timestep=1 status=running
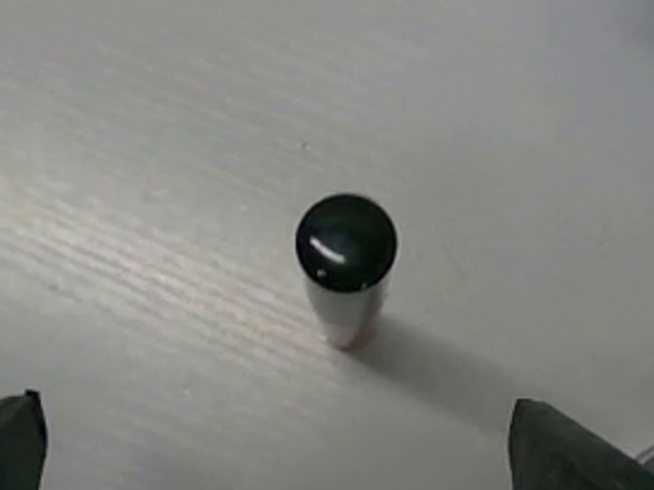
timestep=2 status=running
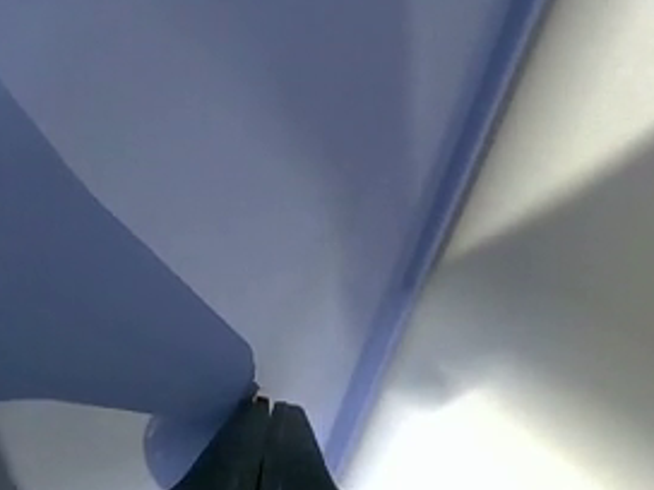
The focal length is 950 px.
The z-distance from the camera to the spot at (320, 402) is 17.3 cm.
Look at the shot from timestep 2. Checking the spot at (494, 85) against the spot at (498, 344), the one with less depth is the spot at (494, 85).
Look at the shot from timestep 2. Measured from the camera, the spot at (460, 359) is 16.0 cm away.
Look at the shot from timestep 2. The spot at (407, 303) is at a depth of 16.2 cm.
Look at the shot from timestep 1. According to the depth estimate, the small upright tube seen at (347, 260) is 12.5 cm from the camera.
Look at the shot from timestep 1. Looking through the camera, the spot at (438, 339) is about 22.2 cm away.
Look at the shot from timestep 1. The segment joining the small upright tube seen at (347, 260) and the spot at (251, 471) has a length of 10.8 cm.
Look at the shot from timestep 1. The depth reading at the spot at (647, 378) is 21.9 cm.
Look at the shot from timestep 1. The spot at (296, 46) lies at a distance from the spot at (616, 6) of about 7.9 cm.
